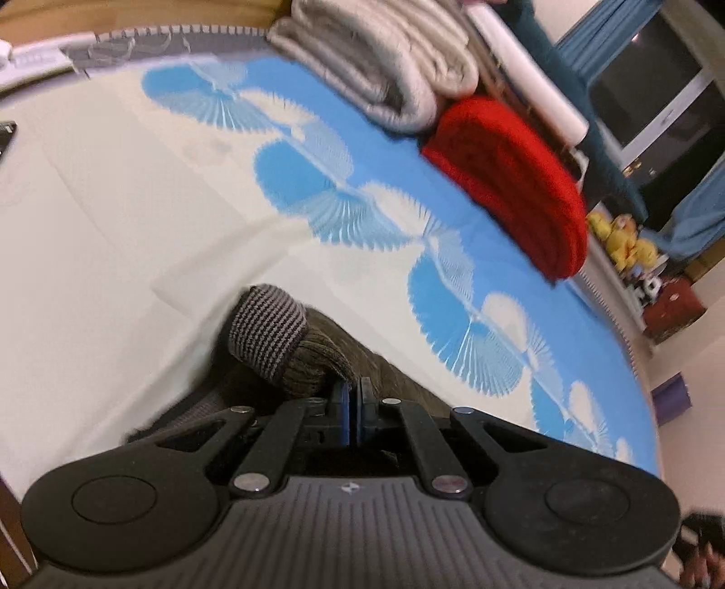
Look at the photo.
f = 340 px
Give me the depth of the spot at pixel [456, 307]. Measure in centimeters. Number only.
49.4
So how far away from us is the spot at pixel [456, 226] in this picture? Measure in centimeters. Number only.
66.2
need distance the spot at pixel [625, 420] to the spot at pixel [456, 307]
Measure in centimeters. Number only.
81.5
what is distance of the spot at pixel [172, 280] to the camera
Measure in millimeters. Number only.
264
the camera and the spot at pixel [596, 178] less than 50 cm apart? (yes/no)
no
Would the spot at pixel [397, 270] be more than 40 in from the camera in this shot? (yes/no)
no
